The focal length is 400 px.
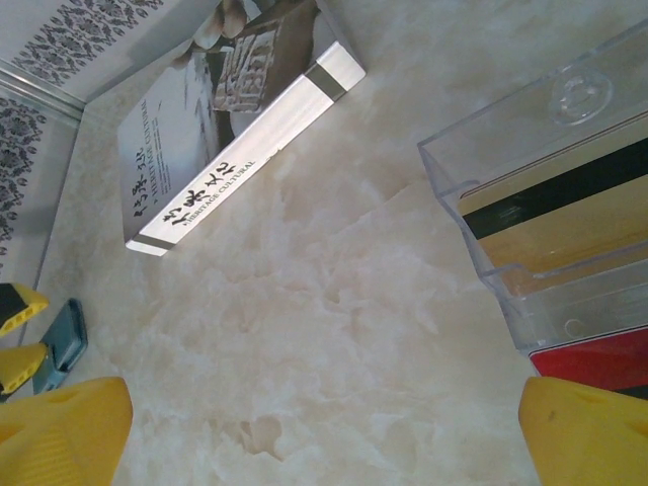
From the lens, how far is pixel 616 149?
11.4cm

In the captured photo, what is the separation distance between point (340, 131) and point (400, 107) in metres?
0.05

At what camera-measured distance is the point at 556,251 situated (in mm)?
138

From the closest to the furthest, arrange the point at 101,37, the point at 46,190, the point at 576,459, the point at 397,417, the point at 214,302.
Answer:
the point at 576,459
the point at 397,417
the point at 214,302
the point at 101,37
the point at 46,190

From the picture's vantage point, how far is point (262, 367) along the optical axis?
0.29 metres

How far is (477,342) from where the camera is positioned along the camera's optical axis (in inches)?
8.14

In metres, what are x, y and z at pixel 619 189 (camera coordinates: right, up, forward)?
(0.091, 0.018, 0.121)

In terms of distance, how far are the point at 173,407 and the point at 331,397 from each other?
16.8cm

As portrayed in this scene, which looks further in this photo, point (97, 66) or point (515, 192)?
point (97, 66)

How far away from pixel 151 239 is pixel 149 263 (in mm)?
51

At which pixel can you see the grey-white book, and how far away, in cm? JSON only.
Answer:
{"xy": [243, 152], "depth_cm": 32.6}

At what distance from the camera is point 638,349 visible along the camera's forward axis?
0.14 metres

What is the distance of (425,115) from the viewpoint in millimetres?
260

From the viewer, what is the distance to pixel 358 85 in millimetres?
303

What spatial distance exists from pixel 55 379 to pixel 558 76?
0.57 metres

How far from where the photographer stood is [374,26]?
0.31 meters

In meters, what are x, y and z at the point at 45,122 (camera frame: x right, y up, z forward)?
(-0.491, 0.221, 0.693)

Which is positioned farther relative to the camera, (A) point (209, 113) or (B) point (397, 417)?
(A) point (209, 113)
